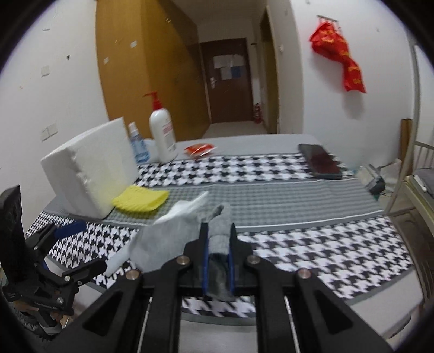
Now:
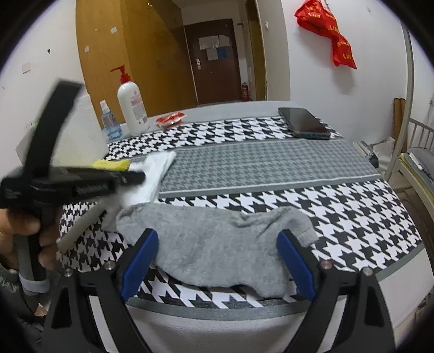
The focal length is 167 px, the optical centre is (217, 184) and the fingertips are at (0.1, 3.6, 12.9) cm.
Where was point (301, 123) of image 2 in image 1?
[319, 164]
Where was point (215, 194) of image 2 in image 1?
[254, 231]
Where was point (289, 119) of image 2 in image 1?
[309, 158]
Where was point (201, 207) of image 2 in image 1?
[246, 242]
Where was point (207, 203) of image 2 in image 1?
[250, 238]
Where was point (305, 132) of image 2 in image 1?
[323, 174]
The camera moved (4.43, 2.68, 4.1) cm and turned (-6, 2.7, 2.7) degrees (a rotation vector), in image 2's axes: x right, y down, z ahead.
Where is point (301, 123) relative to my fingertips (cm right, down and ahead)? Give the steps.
In image 1: (319, 164)
Lens distortion: too large to triangulate
Depth ~ 26.8 cm
Right of the camera ~ 15.7 cm
Down from the camera ~ -11.4 cm
Offset = (right, down, depth) - fingertips = (15.7, -11.4, 26.8) - (0.1, 3.6, 12.9) = (15.6, -15.0, 13.9) cm
If I closed now, would that point be between the fingertips? no
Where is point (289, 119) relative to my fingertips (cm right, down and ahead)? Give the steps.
In image 1: (309, 158)
Lens distortion: too large to triangulate
Depth ~ 28.9 cm
Right of the camera ~ 14.3 cm
Down from the camera ~ -12.8 cm
Offset = (right, down, depth) - fingertips = (14.3, -12.8, 28.9) - (0.1, 3.6, 12.9) = (14.2, -16.4, 16.0) cm
If I closed now, would that point be between the fingertips? no
